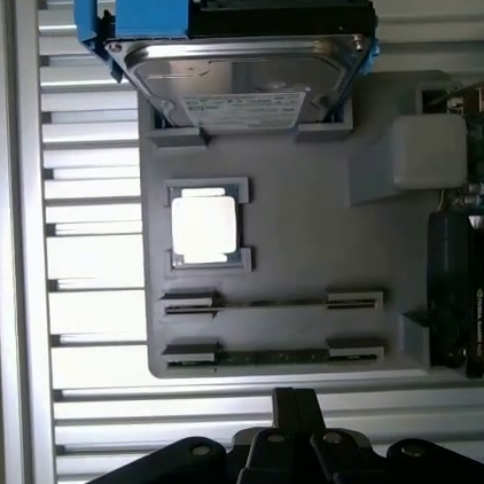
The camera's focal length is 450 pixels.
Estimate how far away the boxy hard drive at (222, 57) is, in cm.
18.2
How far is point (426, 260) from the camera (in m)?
0.311
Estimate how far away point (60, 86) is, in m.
0.321
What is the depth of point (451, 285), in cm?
26.0
